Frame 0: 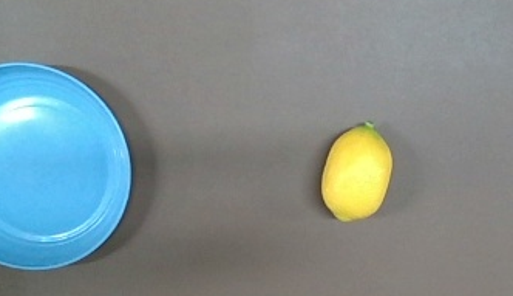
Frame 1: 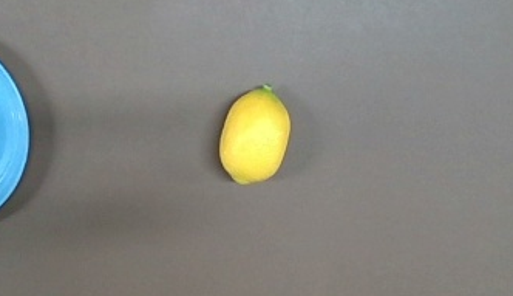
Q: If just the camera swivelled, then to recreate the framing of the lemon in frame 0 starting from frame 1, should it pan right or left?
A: left
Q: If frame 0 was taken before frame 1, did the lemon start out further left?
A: no
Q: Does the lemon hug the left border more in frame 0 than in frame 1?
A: no
